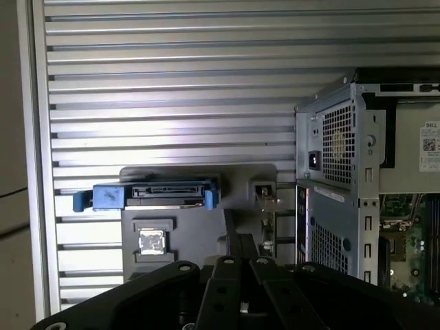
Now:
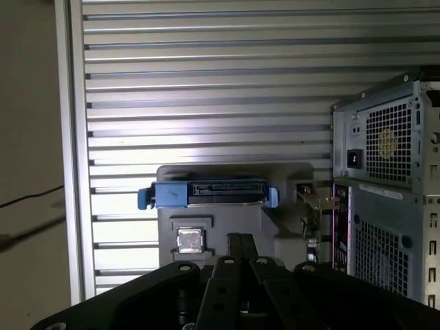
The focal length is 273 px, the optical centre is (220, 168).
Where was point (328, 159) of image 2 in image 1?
[293, 160]
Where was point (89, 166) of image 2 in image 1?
[53, 167]
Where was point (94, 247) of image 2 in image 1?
[58, 249]
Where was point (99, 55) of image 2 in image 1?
[62, 56]
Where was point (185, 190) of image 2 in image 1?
[123, 192]
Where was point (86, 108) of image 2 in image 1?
[50, 109]
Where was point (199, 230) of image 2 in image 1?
[160, 232]
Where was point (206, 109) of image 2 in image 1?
[169, 111]
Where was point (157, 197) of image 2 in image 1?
[95, 199]
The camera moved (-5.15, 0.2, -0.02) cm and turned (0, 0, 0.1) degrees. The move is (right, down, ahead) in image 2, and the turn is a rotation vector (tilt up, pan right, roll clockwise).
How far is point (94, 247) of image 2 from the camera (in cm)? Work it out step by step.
In image 1: (58, 249)
Lens distortion: small
With the camera's turn undone = (58, 249) rotated by (0, 0, -0.1) degrees = (58, 249)
Parallax in x = 58 - 94 = -36 px
Pixels from centre = 58 - 220 = -162 px
Depth = (focal length * move right - pixels from centre * move ahead) / parallax = (273 * (-5.15) - (-162) * (-0.02)) / (-36) = (-1405.95 - 3.24) / (-36) = -1409.19 / (-36) = 39.1 cm
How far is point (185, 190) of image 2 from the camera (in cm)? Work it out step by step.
In image 1: (123, 192)
Lens distortion: small
With the camera's turn undone = (123, 192) rotated by (0, 0, -0.1) degrees = (123, 192)
Parallax in x = 123 - 185 = -62 px
Pixels from centre = 123 - 220 = -97 px
Depth = (focal length * move right - pixels from centre * move ahead) / parallax = (273 * (-5.15) - (-97) * (-0.02)) / (-62) = (-1405.95 - 1.94) / (-62) = -1407.89 / (-62) = 22.7 cm
